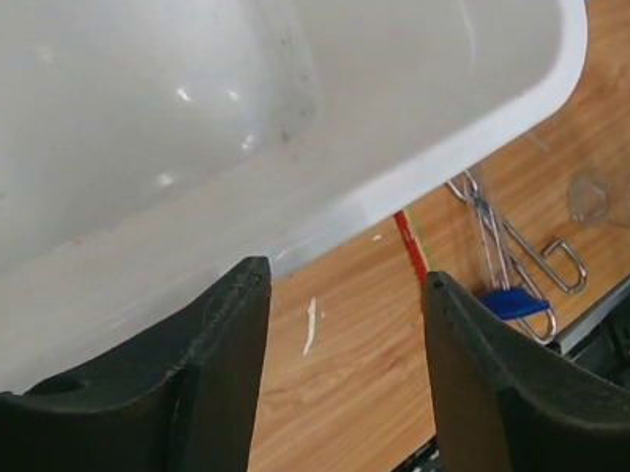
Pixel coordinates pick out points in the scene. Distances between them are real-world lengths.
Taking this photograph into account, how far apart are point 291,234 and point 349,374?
23.0 cm

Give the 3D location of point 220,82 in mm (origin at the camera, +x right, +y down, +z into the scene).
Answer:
(-54, -88, 351)

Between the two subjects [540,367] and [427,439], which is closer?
[540,367]

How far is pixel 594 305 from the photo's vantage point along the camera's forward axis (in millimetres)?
491

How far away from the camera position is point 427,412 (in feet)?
1.347

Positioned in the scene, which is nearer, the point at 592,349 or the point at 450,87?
the point at 450,87

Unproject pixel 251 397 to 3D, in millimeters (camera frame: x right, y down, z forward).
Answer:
(-13, 34, 132)

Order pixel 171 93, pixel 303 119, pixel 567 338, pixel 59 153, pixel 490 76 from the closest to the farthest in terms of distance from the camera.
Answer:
1. pixel 490 76
2. pixel 59 153
3. pixel 171 93
4. pixel 303 119
5. pixel 567 338

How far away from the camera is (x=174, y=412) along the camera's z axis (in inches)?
3.00

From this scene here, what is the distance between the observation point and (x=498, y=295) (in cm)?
40.3

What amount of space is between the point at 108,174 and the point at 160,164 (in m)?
0.027

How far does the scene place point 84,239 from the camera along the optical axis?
0.318 meters

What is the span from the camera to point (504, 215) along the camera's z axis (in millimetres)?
446

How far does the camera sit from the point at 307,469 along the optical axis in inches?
14.64

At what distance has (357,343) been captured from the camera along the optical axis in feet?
1.274

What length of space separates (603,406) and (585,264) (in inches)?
17.80

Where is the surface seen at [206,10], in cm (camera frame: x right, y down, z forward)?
(-6.2, -12.9, 34.8)

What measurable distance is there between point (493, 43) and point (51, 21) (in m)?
0.219

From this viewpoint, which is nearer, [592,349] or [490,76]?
[490,76]

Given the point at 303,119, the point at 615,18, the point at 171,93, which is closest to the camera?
the point at 171,93

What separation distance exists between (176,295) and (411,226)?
26.5 cm

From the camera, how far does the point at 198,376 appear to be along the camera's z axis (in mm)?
86

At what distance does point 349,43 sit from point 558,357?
11.12 inches
